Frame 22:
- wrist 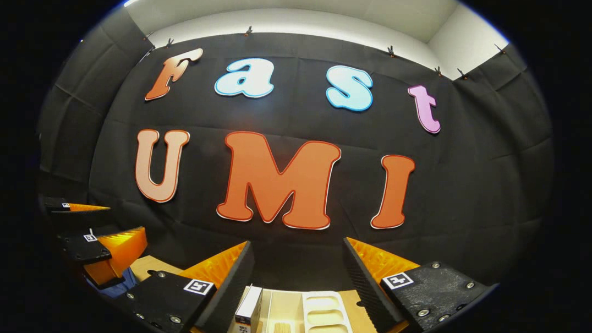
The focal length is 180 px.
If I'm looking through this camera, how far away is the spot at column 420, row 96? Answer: Around 25.5 inches
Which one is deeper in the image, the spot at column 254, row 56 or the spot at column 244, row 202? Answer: The spot at column 254, row 56
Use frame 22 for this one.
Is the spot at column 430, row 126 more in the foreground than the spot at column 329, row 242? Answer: No
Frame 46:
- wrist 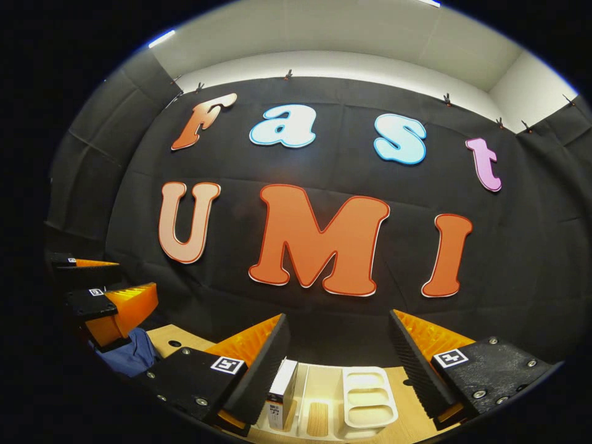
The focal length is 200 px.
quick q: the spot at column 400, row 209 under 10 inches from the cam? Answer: No
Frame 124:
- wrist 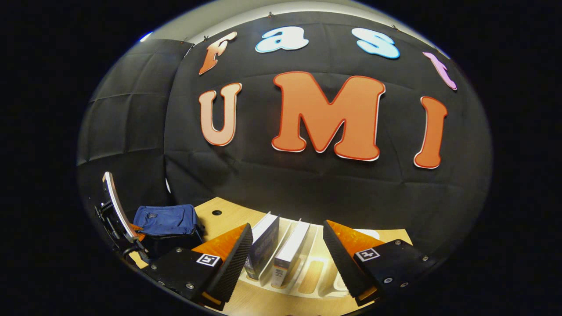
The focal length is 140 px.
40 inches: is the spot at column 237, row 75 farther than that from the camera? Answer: No
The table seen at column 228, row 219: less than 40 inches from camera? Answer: Yes
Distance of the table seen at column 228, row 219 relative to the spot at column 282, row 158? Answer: Around 16.8 inches
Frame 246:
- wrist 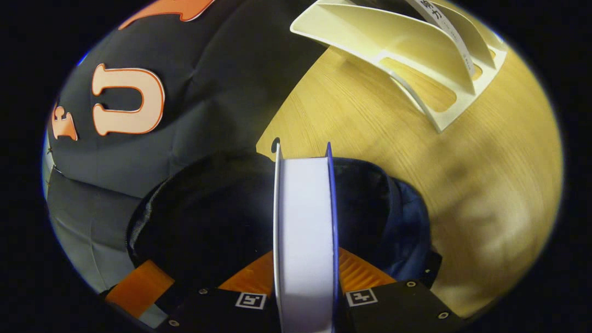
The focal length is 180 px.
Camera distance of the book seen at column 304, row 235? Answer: Around 4.0 inches
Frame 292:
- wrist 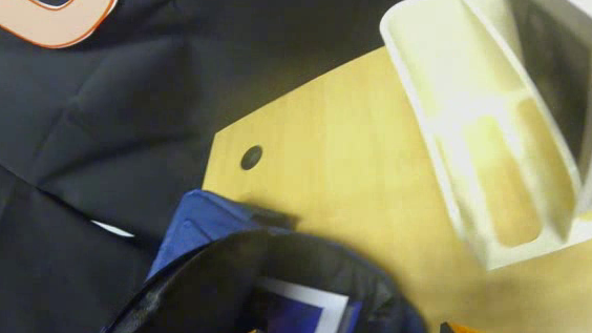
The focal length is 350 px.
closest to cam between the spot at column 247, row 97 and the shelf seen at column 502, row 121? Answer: The shelf seen at column 502, row 121
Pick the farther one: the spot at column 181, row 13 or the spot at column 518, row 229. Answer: The spot at column 181, row 13
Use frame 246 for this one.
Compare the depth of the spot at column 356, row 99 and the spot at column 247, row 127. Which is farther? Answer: The spot at column 247, row 127
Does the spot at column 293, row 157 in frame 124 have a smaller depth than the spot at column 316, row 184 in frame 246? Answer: No
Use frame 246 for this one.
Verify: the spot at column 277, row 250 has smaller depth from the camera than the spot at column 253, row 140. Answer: Yes
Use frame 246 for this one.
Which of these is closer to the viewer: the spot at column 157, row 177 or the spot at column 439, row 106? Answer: The spot at column 439, row 106
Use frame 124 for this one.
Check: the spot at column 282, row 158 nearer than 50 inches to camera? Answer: Yes
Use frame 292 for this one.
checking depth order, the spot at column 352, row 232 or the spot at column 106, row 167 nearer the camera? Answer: The spot at column 352, row 232
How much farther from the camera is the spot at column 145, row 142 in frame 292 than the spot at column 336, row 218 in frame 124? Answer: 5.3 inches
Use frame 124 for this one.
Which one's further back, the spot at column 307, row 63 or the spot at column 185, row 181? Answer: The spot at column 185, row 181
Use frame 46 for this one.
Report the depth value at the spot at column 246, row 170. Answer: Around 23.4 inches
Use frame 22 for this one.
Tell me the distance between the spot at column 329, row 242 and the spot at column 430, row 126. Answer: Around 28.0 inches
